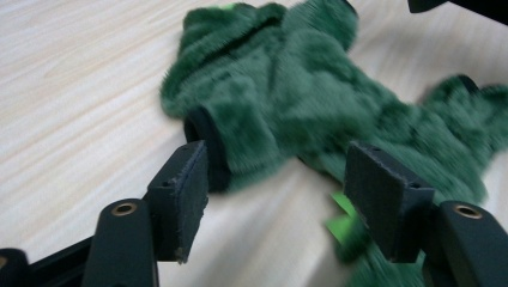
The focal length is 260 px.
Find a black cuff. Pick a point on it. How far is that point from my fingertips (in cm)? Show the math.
Where the fingertips would meet: at (276, 160), depth ≈ 11.4 cm
Black cuff: at (200, 128), depth ≈ 14.1 cm
Forward = object depth - fingertip depth = 14.1 - 11.4 = 2.7 cm
Right of the fingertips ≈ -3.8 cm
Down from the fingertips ≈ -1.6 cm
Straight-line distance = sqrt(forward^2 + right^2 + down^2) = sqrt(2.7^2 + (-3.8)^2 + (-1.6)^2) = 4.9 cm
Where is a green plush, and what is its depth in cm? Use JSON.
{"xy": [272, 96], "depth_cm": 16.0}
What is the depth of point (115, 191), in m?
0.15
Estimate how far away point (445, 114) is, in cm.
18.8
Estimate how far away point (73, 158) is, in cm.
16.2
